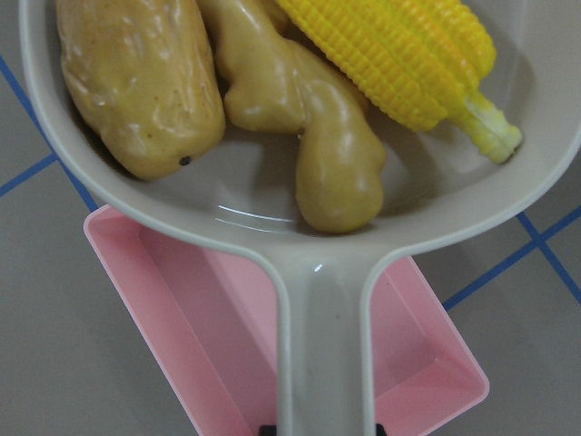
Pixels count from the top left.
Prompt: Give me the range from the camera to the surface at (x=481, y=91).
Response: I'd say 7 inches.

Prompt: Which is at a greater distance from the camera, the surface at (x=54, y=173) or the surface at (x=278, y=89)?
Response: My answer is the surface at (x=54, y=173).

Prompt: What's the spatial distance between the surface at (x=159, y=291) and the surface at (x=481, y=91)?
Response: It's about 14 inches.

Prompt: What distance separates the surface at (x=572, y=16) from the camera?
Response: It's 6 inches away.

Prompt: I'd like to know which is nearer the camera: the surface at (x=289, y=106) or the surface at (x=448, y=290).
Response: The surface at (x=289, y=106).

